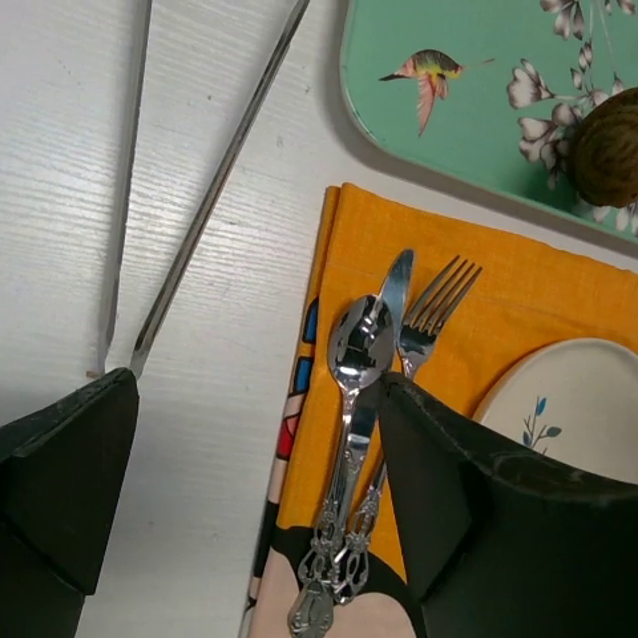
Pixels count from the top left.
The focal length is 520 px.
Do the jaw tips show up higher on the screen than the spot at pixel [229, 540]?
Yep.
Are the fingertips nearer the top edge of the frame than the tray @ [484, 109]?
Nope.
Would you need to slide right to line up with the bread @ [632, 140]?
Yep
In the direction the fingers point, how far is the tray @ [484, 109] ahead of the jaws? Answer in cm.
The tray @ [484, 109] is 22.4 centimetres ahead.
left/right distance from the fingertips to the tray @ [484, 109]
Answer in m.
That's 0.133 metres to the right.
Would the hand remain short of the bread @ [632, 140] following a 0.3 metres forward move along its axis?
Nope
